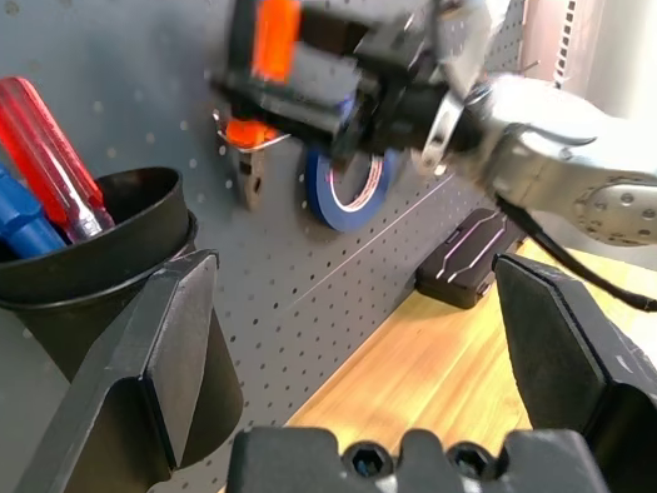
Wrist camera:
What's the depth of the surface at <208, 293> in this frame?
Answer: approx. 120 millimetres
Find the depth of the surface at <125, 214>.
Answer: approx. 234 millimetres
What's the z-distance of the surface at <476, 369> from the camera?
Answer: approx. 520 millimetres
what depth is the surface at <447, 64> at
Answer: approx. 235 millimetres
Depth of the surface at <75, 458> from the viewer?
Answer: approx. 66 millimetres
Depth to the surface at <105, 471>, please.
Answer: approx. 73 millimetres
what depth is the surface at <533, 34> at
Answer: approx. 764 millimetres
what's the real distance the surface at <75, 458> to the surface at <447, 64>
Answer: approx. 224 millimetres
